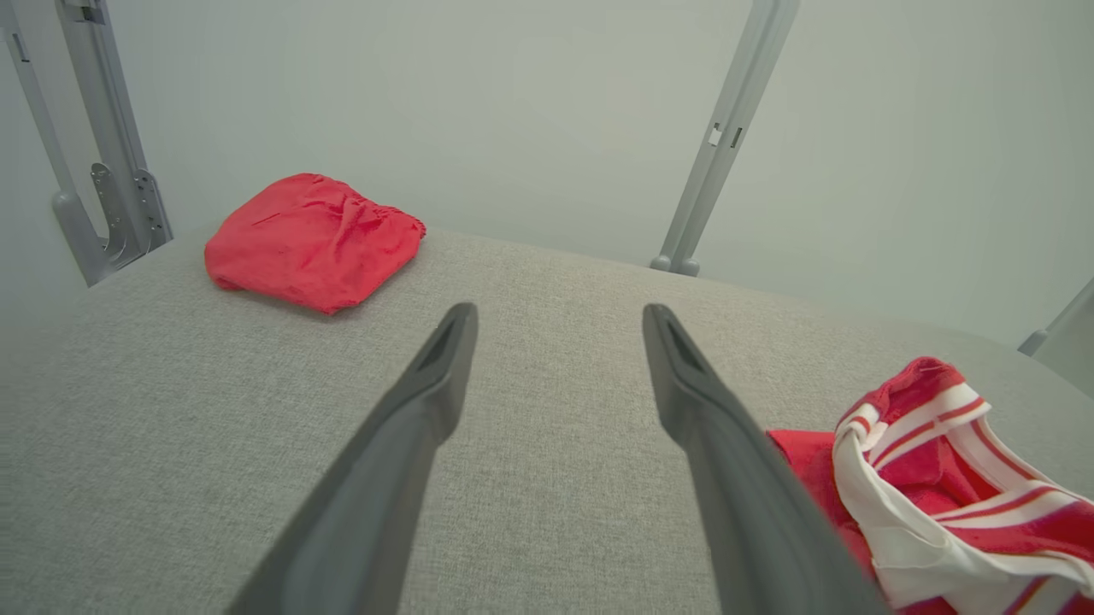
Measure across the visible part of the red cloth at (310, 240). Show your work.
True size ~ 16.7 cm
Opposite edges: (225, 220), (404, 263)
Size in pixels = sqrt((404 - 225)**2 + (263 - 220)**2) = 184 px
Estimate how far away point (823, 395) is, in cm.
33.8
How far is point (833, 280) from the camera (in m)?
0.830
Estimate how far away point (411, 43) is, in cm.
58.5
